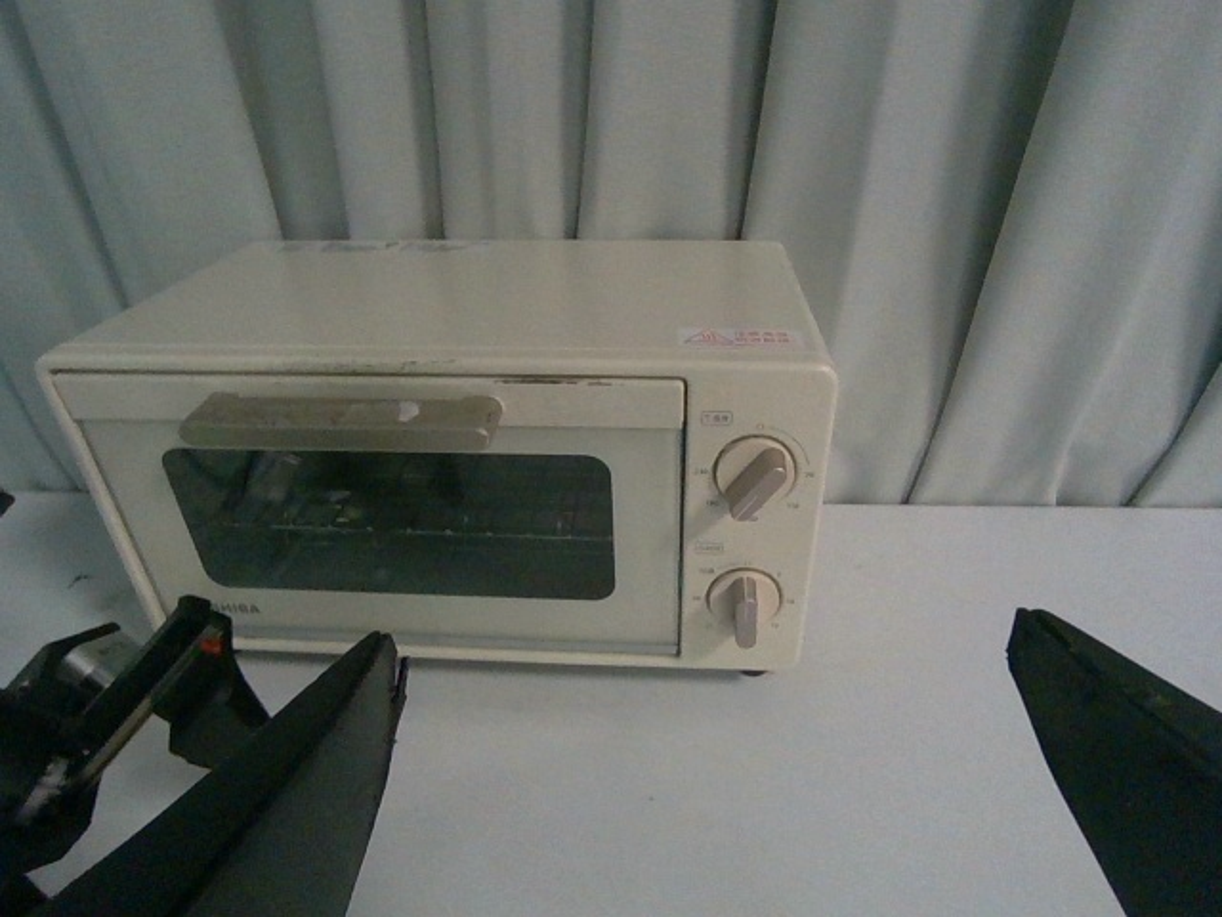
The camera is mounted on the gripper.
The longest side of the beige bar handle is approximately 5.3 inches.
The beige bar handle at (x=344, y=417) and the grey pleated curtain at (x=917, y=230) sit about 14.5 inches from each other.
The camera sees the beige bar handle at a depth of 12.4 inches.
